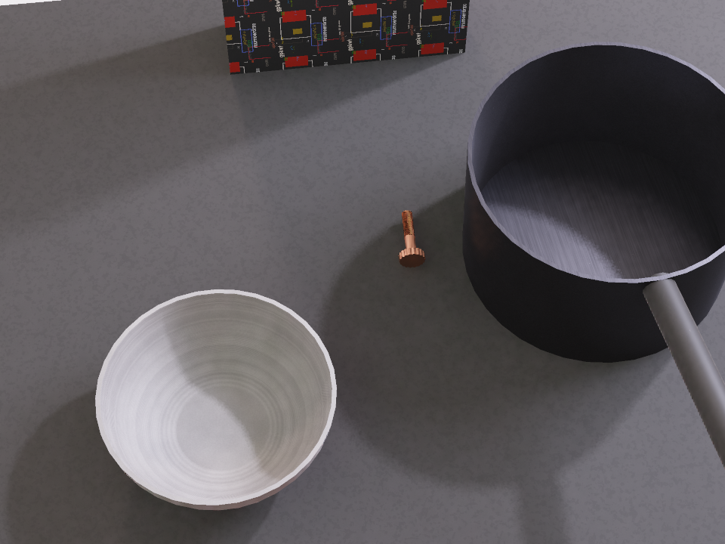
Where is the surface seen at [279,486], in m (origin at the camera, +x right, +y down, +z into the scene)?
(-0.053, 0.136, 1.000)

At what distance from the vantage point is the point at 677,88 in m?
1.126

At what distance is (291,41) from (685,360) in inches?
16.70

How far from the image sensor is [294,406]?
42.49 inches

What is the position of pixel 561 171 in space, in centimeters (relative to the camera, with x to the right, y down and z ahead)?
(15.1, -7.7, 119.2)

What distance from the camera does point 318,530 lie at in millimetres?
1045

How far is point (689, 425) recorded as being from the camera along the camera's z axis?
3.562 ft

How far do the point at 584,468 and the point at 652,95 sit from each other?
0.921ft

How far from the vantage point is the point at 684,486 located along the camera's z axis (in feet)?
3.484

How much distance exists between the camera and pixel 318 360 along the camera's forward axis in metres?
1.062

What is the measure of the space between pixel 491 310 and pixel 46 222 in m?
0.338

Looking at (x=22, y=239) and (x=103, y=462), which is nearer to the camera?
(x=103, y=462)

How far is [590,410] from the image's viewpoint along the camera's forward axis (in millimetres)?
1091

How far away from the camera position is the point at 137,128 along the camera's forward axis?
1.217 m

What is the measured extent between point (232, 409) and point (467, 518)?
178mm

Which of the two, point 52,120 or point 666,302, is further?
point 52,120

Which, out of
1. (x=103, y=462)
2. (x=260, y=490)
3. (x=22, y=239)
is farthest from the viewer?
(x=22, y=239)
